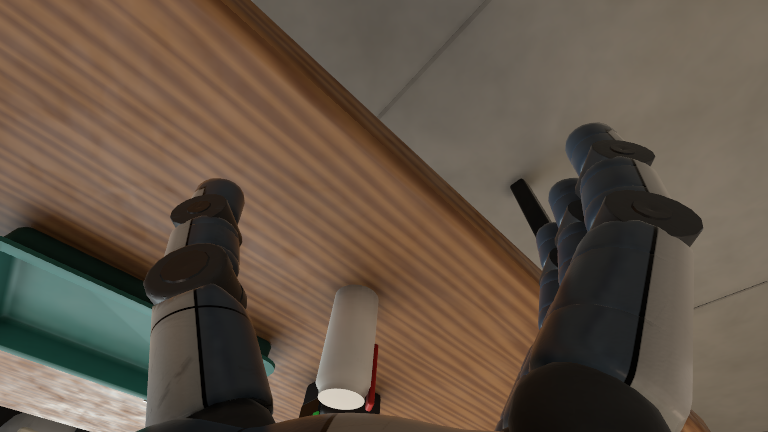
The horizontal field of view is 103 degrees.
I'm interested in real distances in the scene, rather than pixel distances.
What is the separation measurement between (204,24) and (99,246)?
24.2 centimetres

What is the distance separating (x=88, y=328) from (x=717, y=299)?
7.142 feet

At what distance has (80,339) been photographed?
0.39 metres

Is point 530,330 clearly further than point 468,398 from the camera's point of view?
No

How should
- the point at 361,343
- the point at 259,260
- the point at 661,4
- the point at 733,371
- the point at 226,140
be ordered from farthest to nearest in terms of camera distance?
the point at 733,371, the point at 661,4, the point at 259,260, the point at 361,343, the point at 226,140

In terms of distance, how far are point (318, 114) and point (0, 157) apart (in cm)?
25.3

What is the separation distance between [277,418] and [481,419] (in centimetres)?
32.8

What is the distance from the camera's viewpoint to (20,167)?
0.788ft

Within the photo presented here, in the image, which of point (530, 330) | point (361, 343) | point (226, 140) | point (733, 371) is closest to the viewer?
point (226, 140)

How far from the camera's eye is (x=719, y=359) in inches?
67.16

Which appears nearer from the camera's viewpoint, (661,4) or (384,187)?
(384,187)

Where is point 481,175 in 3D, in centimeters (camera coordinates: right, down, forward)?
(35.2, -14.6, 111.3)

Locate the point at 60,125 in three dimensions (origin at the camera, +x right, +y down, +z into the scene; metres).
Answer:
(-0.227, -0.064, 0.217)

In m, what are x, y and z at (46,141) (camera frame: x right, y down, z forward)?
(-0.246, -0.054, 0.225)

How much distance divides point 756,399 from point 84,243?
329.6cm

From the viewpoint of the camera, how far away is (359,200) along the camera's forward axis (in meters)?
0.24

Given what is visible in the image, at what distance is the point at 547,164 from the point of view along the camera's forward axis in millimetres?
1073

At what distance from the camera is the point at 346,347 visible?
9.75 inches

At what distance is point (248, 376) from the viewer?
0.217 ft

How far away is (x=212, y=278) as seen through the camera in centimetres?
8.5

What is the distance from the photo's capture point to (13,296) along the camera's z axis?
34.0cm

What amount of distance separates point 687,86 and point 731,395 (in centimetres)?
222.5

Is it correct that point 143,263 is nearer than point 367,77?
Yes
